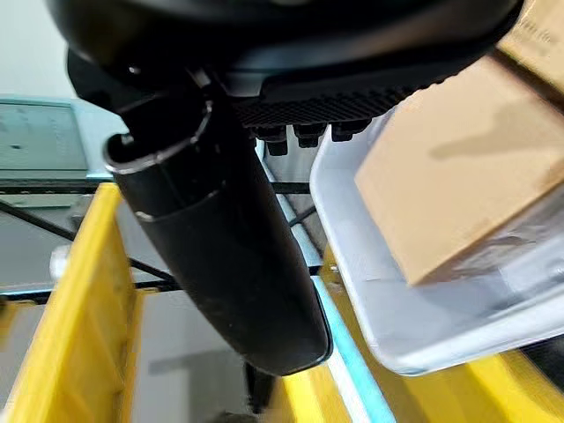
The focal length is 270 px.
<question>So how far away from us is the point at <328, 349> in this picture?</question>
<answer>0.102 m</answer>
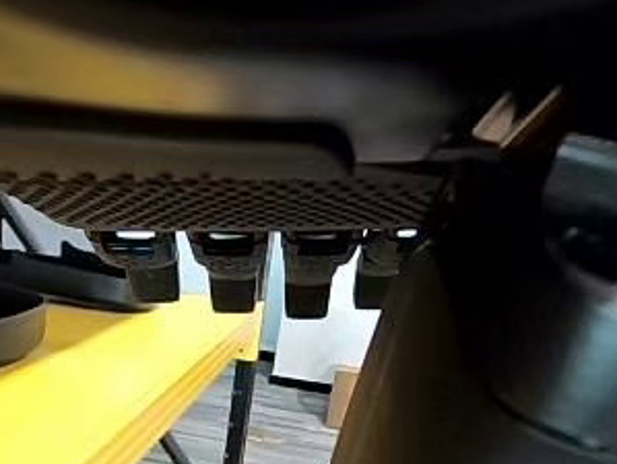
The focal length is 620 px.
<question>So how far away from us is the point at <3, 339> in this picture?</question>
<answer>0.454 m</answer>
